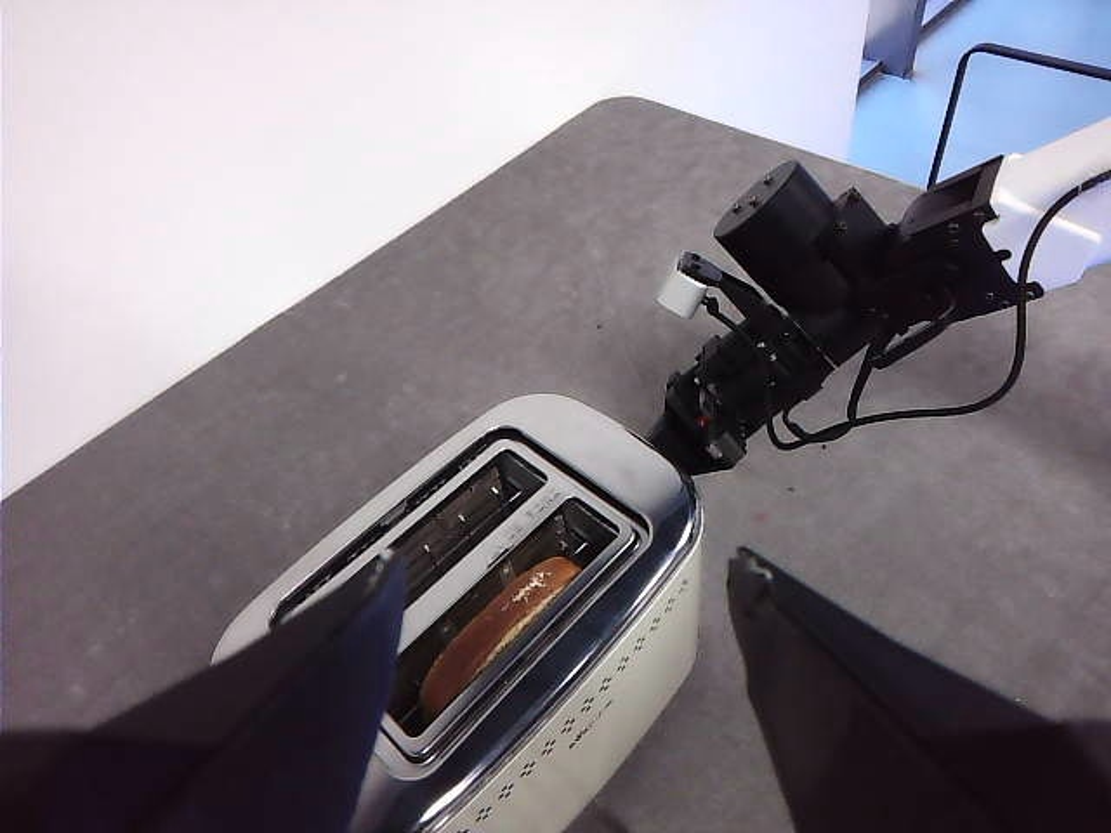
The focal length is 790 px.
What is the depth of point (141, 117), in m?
0.644
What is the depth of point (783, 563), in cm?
58.7
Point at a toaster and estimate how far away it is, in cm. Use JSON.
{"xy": [542, 481], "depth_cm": 43.9}
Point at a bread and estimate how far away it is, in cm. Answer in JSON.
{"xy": [539, 585], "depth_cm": 39.3}
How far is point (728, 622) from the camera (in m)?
0.559
